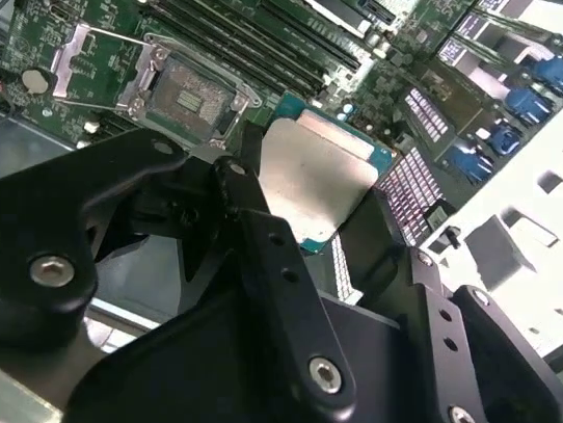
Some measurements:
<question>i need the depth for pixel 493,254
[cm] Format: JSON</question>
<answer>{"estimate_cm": 29.2}</answer>
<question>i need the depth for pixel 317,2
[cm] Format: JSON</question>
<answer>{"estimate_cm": 23.1}</answer>
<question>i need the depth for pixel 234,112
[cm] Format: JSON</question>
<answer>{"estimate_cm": 34.3}</answer>
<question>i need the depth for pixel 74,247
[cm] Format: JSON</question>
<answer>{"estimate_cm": 6.6}</answer>
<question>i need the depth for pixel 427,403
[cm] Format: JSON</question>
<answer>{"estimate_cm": 7.0}</answer>
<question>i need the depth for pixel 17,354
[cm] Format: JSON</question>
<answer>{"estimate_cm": 5.7}</answer>
